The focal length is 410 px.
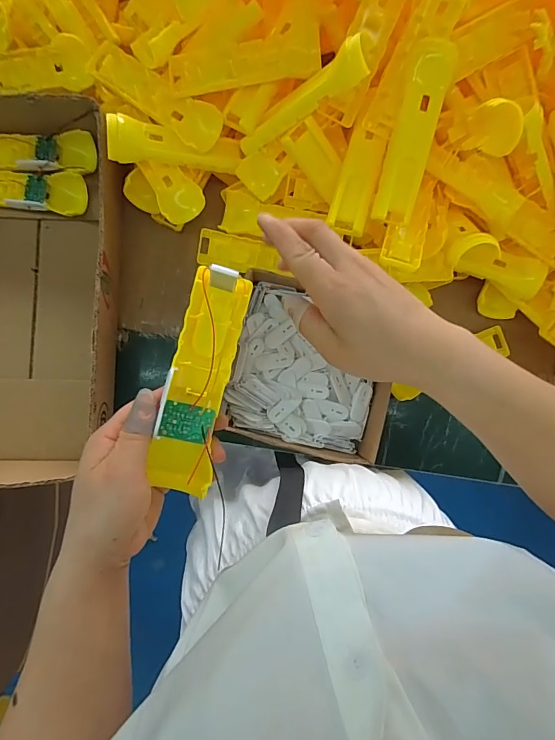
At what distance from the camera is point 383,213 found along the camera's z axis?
16.57 inches

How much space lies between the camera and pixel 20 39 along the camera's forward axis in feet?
1.695

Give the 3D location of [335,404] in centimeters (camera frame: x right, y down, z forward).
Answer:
(7.3, 4.4, 51.2)

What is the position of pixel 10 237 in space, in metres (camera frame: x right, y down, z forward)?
(-0.342, -0.169, 0.519)

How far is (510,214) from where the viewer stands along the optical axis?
0.455 m

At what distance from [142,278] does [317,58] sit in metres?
0.324

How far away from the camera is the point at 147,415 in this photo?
0.275 meters

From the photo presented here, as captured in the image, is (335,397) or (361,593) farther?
(335,397)

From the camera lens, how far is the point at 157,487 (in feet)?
1.001

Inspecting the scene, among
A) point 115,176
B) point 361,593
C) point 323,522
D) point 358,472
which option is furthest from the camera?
point 115,176

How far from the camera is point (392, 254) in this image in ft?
1.408

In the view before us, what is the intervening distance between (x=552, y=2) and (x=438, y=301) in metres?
0.338

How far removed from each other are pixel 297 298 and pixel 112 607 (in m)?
0.243

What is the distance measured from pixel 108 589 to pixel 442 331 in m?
0.273

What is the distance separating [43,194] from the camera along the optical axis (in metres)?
0.497

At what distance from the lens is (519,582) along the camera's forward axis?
21.4 cm

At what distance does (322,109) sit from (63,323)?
42.6cm

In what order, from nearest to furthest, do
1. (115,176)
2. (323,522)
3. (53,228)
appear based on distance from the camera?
(323,522) < (115,176) < (53,228)

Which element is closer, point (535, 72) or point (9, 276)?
point (535, 72)

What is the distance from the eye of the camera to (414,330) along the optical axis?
0.250m

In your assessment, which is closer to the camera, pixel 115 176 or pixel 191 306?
pixel 191 306

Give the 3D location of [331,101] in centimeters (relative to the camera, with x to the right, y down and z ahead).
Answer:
(5.9, -29.4, 44.4)

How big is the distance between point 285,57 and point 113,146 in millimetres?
209
